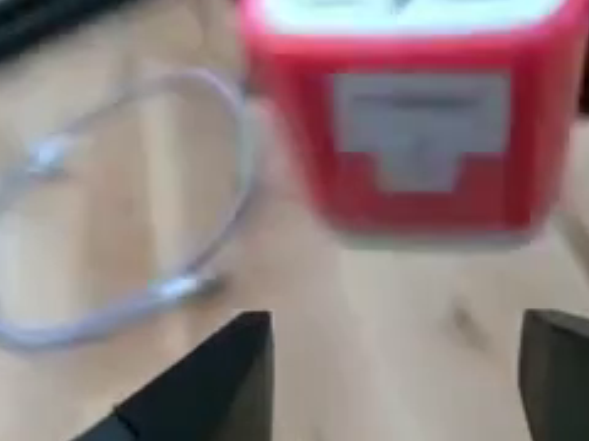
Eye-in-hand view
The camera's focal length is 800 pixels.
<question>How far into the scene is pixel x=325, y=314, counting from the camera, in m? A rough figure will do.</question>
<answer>Roughly 0.34 m.</answer>
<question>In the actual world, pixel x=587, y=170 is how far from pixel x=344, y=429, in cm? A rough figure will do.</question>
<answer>Roughly 15 cm.</answer>
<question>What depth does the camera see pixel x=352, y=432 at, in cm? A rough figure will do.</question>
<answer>Roughly 30 cm.</answer>
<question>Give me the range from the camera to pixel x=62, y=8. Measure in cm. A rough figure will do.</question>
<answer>Roughly 60 cm.</answer>
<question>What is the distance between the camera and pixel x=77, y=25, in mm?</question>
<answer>Roughly 601 mm.</answer>
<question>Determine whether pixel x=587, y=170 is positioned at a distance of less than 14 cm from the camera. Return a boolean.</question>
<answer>False</answer>
